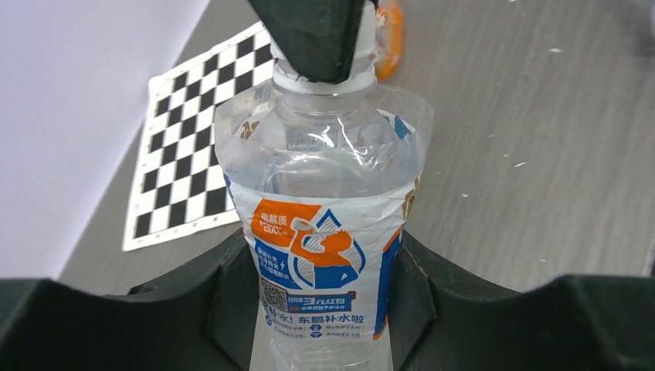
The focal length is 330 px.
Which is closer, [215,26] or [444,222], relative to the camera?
[444,222]

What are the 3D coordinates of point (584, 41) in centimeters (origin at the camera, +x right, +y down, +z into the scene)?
(23.0, -13.0, 29.5)

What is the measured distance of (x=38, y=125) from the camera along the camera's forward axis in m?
0.52

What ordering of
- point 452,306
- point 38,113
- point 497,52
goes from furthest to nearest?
point 38,113 > point 497,52 > point 452,306

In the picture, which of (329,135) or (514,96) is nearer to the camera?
(329,135)

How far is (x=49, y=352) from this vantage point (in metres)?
0.04

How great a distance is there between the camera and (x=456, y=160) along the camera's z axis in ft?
1.02

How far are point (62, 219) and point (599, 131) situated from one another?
2.457 feet

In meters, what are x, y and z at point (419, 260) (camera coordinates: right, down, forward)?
(0.027, 0.022, 0.098)

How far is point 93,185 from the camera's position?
59.4 centimetres

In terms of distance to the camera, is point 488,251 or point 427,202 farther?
point 427,202

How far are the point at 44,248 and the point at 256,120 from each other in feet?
2.17

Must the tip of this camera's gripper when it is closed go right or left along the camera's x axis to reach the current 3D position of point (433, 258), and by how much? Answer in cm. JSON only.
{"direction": "right", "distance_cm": 3.5}

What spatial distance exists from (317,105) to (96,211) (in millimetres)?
632

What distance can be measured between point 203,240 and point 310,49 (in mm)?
398

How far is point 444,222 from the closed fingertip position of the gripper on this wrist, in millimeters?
184

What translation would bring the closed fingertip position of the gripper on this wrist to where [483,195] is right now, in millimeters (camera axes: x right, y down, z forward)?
(139, -10, 141)

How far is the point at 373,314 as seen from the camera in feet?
0.39

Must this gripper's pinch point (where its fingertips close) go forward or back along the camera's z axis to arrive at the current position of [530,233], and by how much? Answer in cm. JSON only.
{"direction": "forward", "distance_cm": 11.4}

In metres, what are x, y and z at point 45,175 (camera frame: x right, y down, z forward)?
(-0.458, -0.018, 0.538)

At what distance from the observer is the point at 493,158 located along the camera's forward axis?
29.7 cm

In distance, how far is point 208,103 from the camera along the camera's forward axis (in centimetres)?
52.8

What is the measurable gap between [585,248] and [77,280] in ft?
2.20

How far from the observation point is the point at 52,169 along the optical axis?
54.3 centimetres

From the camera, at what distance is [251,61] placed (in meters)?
0.52

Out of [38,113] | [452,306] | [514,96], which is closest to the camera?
[452,306]

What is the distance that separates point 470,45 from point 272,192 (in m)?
0.34
